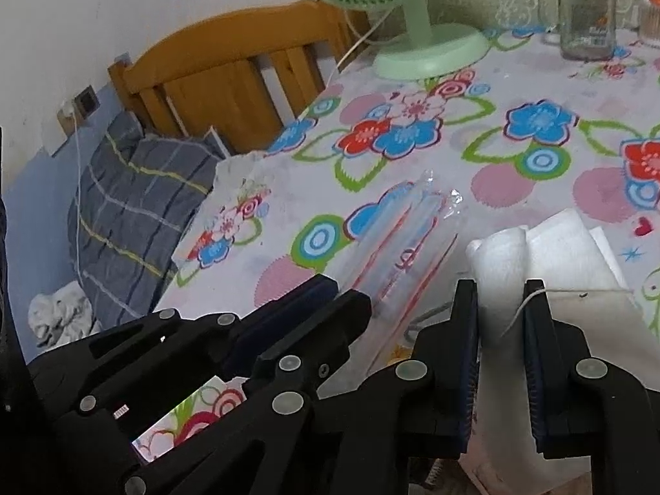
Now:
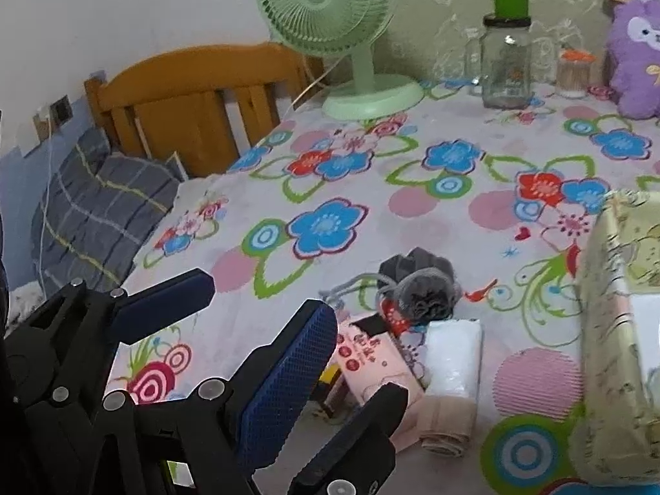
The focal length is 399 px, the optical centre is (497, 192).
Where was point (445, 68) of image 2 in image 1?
[510, 13]
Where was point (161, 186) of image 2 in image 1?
[199, 165]
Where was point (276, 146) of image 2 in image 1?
[323, 117]
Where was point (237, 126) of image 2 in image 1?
[277, 93]
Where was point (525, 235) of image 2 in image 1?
[646, 228]
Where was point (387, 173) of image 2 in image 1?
[463, 147]
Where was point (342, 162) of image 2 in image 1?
[405, 134]
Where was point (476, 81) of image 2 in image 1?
[550, 28]
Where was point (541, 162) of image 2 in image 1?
[646, 129]
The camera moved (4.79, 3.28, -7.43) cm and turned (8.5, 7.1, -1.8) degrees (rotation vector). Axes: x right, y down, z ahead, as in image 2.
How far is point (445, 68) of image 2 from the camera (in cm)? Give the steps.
In image 1: (510, 13)
Lens distortion: too large to triangulate
Estimated depth: about 71.3 cm
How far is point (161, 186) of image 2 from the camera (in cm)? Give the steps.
In image 1: (199, 165)
Lens distortion: too large to triangulate
Estimated depth: about 72.1 cm
